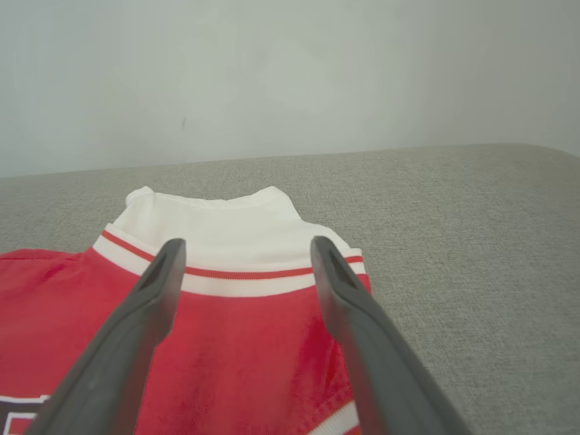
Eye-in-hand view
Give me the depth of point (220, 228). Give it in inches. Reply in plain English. Seen from the camera, point (220, 228) lies at a depth of 8.4 inches.
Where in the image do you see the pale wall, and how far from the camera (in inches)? (104, 81), 17.0 inches
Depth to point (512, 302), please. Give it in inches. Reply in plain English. Judging by eye, point (512, 302) is 6.7 inches from the camera.
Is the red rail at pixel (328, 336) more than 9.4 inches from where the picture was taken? I can't see the red rail here.
